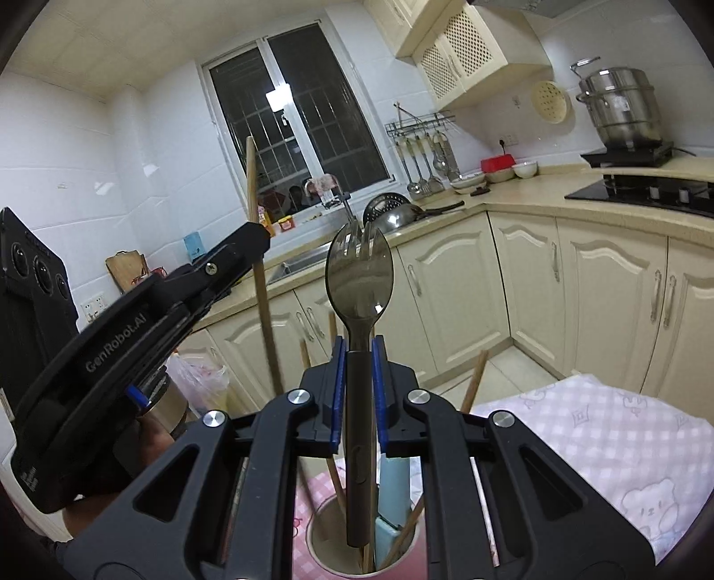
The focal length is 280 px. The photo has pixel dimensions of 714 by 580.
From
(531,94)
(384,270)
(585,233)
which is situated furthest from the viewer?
(531,94)

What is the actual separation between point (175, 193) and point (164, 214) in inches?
5.86

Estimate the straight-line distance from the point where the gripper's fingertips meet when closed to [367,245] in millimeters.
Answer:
51

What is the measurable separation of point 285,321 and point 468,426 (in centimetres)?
105.8

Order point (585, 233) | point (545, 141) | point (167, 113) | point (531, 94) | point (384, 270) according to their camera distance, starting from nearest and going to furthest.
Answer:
point (384, 270) → point (585, 233) → point (531, 94) → point (545, 141) → point (167, 113)

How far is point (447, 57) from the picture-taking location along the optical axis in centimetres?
106.1

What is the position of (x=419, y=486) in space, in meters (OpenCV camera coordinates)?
(0.065, 0.228, 0.226)

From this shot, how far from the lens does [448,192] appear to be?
1552 mm

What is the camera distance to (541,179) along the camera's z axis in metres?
1.11

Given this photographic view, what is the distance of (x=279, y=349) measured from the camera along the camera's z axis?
1.09m

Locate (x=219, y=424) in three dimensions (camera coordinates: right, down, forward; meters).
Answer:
(-0.040, 0.043, 0.063)

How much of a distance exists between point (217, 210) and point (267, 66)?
1013mm

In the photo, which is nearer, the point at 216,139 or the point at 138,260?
the point at 138,260

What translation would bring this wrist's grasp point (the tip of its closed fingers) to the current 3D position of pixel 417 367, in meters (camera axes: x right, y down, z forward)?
(0.269, 0.396, 1.081)

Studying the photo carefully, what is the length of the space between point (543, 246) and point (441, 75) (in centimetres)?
113.2

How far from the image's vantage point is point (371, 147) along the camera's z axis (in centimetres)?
159.1

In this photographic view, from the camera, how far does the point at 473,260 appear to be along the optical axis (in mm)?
1118

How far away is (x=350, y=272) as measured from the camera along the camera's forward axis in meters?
0.13

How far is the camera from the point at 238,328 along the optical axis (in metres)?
1.05

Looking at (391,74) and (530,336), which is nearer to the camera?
(530,336)

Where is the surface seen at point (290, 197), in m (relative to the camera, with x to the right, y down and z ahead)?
(-0.421, -0.466, 1.598)

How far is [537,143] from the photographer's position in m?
1.16

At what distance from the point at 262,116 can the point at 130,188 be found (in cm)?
92.7

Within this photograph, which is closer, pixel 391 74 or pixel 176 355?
pixel 176 355

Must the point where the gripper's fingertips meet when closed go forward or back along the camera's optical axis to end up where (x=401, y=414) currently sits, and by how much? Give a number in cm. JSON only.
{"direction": "back", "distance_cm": 5.4}

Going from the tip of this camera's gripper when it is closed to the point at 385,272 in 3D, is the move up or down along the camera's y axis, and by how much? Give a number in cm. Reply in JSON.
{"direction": "up", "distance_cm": 3.8}

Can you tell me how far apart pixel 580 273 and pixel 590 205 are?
219 millimetres
